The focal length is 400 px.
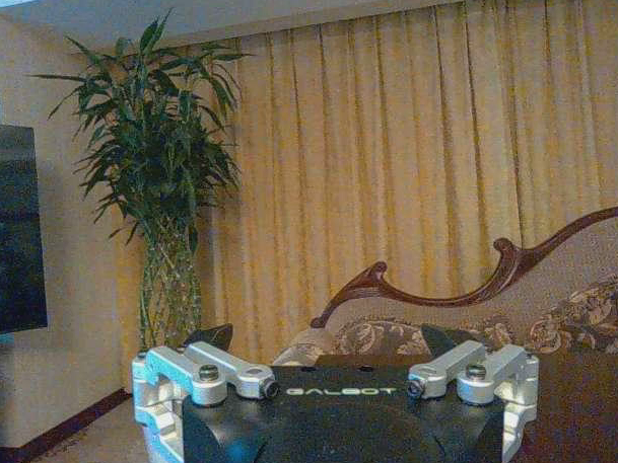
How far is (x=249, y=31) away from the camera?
97.70 inches

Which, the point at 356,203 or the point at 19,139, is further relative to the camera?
the point at 356,203

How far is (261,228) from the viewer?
8.405 feet

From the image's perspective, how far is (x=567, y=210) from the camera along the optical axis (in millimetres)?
2258

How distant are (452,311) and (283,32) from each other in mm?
1960

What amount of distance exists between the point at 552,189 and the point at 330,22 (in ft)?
5.435

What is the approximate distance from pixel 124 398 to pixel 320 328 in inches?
66.19

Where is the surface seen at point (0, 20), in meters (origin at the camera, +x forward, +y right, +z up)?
(2.048, -1.575, 1.077)

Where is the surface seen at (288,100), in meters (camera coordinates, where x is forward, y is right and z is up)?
(2.532, -0.128, 0.824)

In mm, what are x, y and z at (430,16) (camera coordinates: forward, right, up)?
(2374, 720, 1272)

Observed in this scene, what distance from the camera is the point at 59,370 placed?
2234 mm

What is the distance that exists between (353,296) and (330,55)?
4.982 ft

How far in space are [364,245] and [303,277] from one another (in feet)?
1.423

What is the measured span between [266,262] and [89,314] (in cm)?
115.4

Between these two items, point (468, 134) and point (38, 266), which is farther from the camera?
point (468, 134)

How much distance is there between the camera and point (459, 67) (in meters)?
2.325

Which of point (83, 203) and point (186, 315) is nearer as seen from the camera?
point (186, 315)

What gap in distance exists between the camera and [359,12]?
7.716 feet

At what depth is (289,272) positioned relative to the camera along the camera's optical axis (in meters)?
2.545

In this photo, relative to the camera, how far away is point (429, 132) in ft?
7.740

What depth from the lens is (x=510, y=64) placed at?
7.552 ft
